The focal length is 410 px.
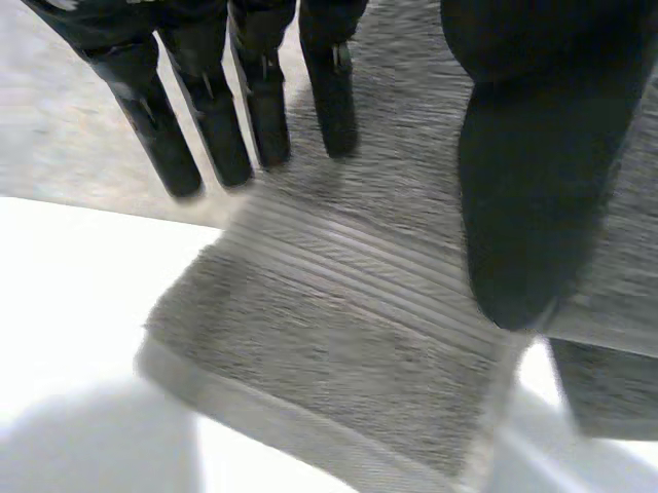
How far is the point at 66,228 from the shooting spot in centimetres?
52.7

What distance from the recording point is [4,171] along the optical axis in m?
0.563

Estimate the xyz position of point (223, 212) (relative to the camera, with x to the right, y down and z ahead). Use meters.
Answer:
(-0.181, -0.065, 0.687)

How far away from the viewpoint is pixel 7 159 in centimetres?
56.2

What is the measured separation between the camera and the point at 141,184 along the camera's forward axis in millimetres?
632

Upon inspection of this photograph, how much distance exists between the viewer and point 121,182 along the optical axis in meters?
0.621

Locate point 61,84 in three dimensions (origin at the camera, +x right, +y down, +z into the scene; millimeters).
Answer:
(-379, -233, 564)

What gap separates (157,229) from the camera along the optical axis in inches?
24.21

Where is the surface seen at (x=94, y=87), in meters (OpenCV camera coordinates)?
(-0.341, -0.235, 0.578)

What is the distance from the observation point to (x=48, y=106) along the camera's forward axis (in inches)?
22.21

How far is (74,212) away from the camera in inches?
23.08

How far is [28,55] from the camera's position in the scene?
1.781ft
